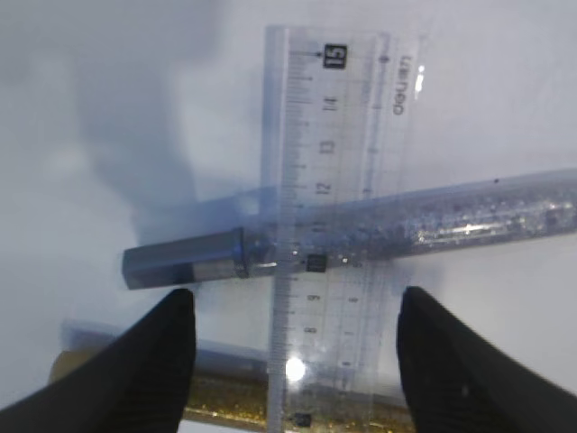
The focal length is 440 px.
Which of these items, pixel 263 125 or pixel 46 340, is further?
pixel 46 340

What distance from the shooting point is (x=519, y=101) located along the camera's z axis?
11.1 cm

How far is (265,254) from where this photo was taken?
11.7cm

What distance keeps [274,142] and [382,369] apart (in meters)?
0.08

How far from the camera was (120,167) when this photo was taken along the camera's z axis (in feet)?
0.39

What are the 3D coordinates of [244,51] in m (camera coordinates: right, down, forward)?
(-0.011, -0.036, 0.108)

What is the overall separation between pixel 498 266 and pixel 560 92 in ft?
0.16

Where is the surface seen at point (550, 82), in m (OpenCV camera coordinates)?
(0.064, -0.029, 0.109)

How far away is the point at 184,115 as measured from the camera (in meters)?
0.11

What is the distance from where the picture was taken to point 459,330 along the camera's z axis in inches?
3.72

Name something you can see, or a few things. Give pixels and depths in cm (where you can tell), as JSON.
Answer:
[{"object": "silver glitter glue tube", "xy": [451, 217], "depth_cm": 11.2}, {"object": "clear ruler", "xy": [334, 180]}, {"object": "gold glitter glue tube", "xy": [224, 400], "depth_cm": 13.1}]

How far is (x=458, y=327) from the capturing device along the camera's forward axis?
0.10 meters

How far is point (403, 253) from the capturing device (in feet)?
0.38

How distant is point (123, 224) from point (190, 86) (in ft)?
0.14

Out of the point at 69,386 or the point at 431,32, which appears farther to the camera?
the point at 431,32

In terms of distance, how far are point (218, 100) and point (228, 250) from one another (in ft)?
0.13

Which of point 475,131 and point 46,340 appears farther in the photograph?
point 46,340

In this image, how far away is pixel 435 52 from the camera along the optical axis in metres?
0.11
